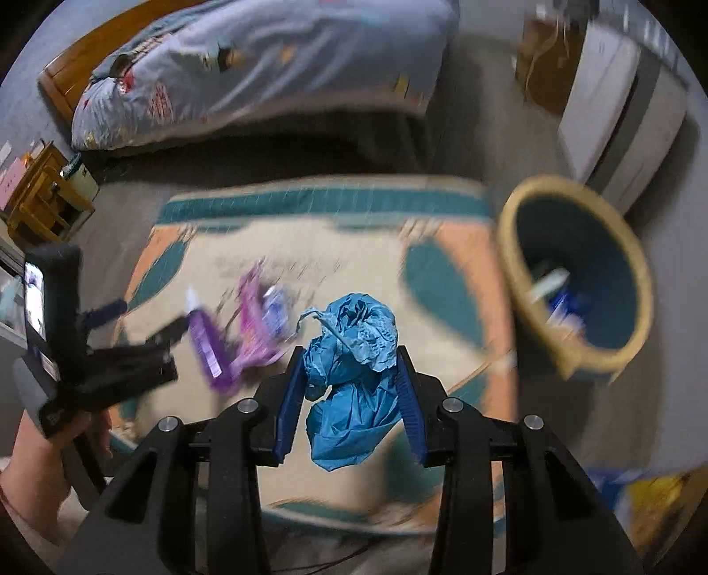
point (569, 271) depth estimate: 36.2 cm
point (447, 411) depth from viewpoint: 7.1 cm
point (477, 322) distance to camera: 24.8 cm
